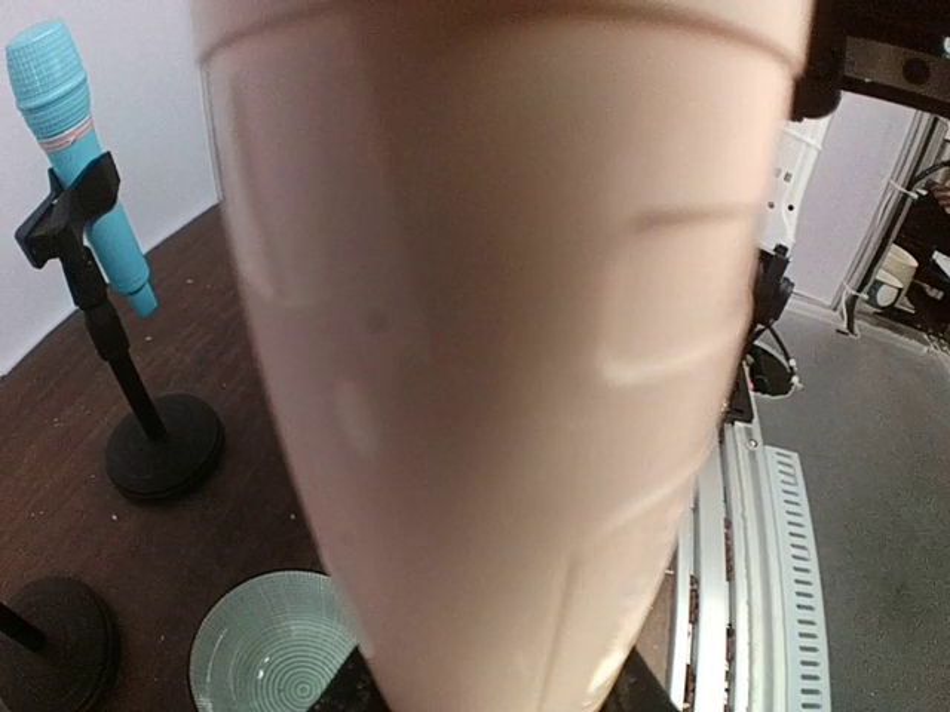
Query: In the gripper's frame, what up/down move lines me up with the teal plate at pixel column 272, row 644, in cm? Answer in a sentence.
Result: The TCP, moving up or down in gripper coordinates to center on the teal plate at pixel column 272, row 644, needs to go 15.1 centimetres down.
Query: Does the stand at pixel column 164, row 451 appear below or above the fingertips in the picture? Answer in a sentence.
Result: In the picture, the stand at pixel column 164, row 451 is above the fingertips.
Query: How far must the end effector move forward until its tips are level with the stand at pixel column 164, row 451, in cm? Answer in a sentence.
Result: In the pointing direction, the distance still to close between the jaws and the stand at pixel column 164, row 451 is 21.2 centimetres.
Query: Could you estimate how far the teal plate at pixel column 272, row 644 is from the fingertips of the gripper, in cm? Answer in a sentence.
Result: The gap between the jaw tips and the teal plate at pixel column 272, row 644 is about 21.4 centimetres.
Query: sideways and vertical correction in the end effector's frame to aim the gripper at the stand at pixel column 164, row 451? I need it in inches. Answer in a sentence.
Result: The alignment correction needed for the stand at pixel column 164, row 451 in the gripper frame is 10.1 inches to the left and 4.3 inches down.
